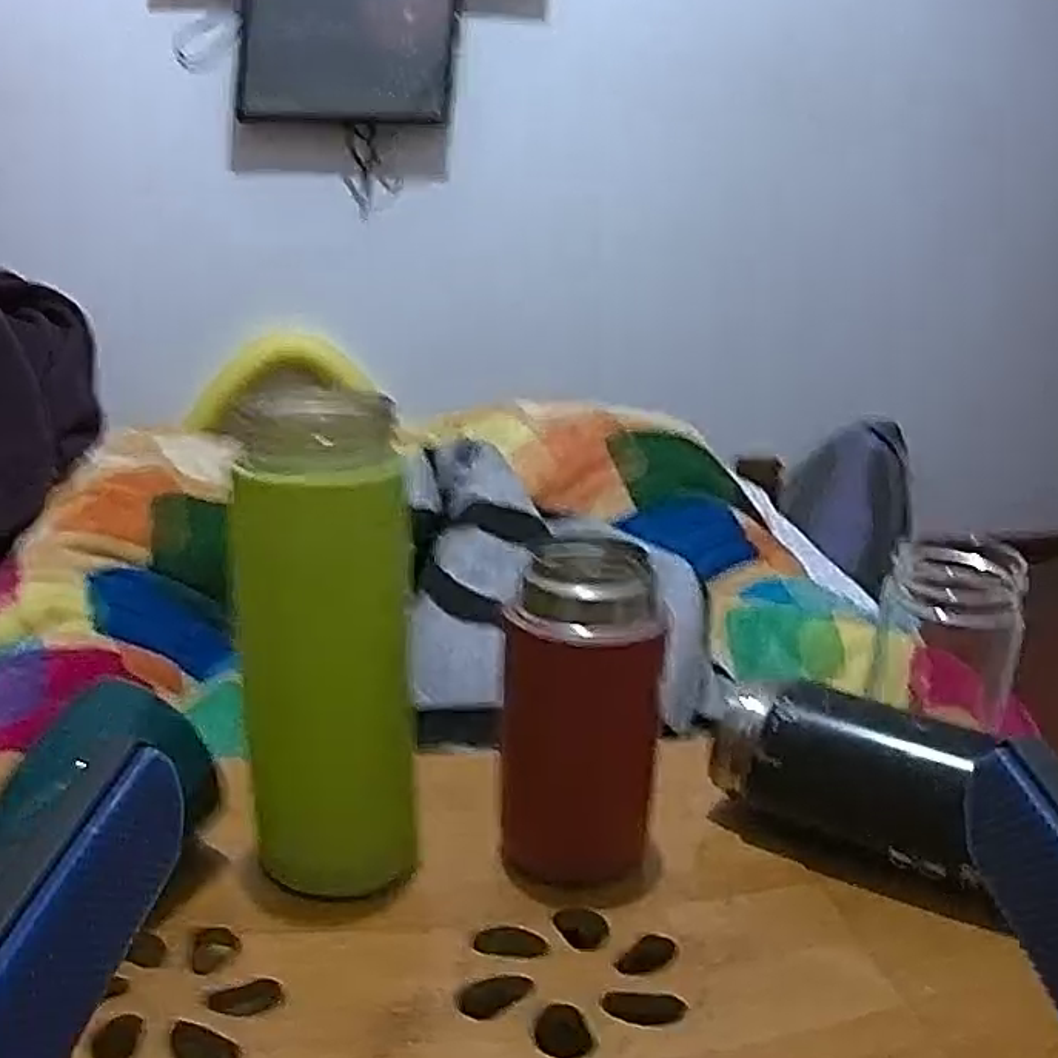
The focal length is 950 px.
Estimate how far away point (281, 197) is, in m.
1.67
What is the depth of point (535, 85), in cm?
172.5
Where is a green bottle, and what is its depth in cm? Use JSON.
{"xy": [314, 519], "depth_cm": 28.7}
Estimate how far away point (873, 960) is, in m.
0.30
